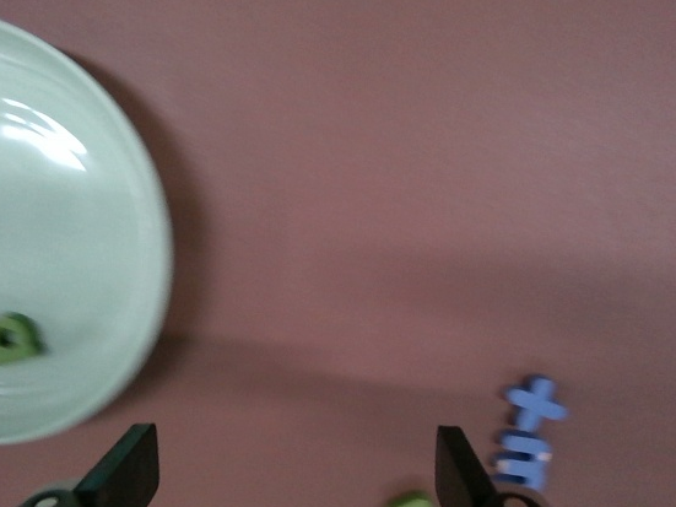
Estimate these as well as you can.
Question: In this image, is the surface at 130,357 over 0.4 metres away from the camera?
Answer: no

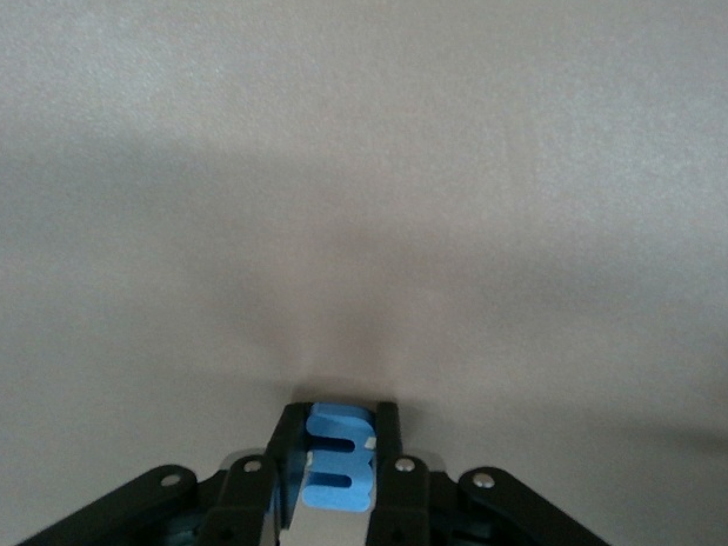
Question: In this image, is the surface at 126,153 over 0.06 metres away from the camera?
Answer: yes

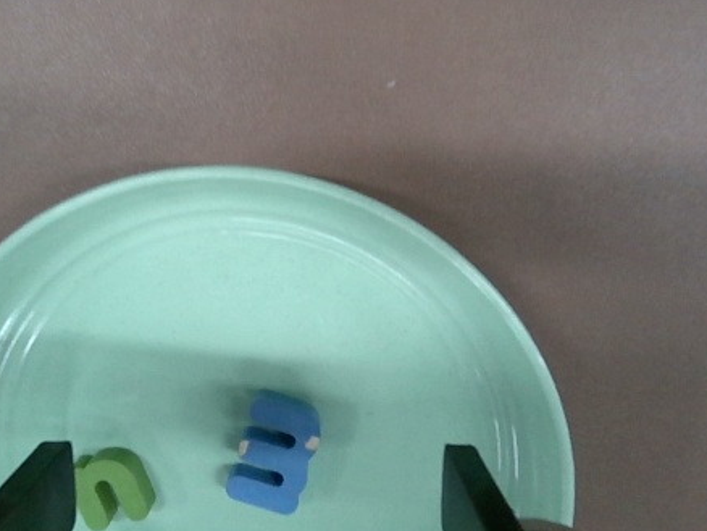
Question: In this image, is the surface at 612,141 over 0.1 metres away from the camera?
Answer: yes

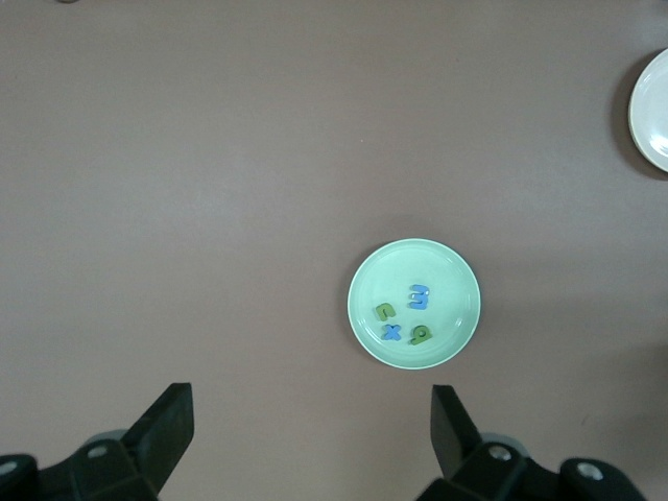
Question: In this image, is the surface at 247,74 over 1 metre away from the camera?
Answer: no

